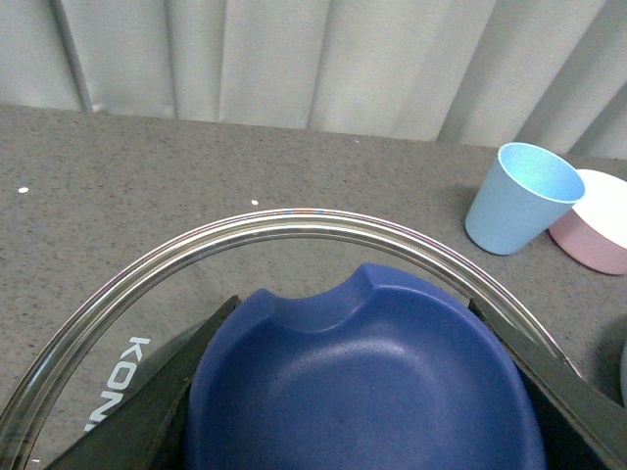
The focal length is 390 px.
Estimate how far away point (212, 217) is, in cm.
33.2
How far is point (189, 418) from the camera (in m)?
0.066
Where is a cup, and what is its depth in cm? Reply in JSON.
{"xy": [532, 193], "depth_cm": 30.4}
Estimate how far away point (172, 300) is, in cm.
27.5
